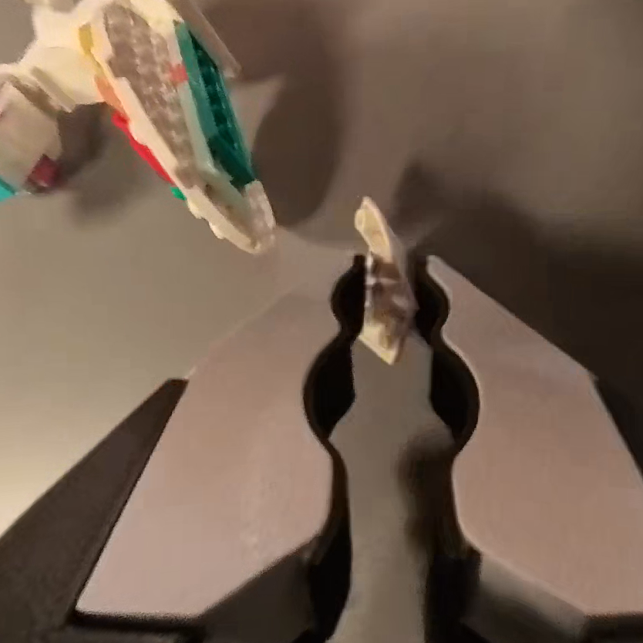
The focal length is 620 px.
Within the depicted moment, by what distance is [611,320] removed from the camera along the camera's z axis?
13.7 centimetres

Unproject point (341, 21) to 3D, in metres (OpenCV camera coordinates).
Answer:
(0.008, -0.090, 0.188)

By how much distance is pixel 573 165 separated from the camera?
15.0 centimetres

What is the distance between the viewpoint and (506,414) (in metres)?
0.087

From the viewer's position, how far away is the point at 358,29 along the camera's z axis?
0.185m

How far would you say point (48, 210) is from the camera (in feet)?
0.697

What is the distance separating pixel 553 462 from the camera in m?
0.078

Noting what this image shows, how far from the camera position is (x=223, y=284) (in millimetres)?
180

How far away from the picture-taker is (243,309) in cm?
17.6

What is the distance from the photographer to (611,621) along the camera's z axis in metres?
0.060

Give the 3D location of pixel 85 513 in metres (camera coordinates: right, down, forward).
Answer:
(-0.027, 0.023, 0.078)
